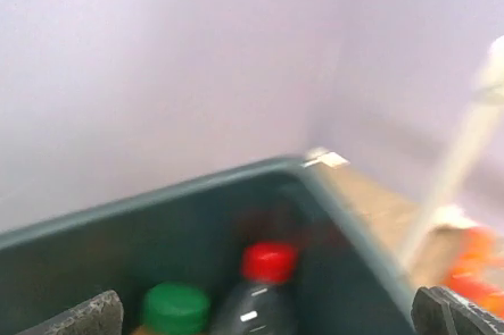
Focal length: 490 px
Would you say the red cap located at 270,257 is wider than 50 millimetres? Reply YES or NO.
NO
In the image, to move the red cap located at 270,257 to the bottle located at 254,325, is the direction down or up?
Down
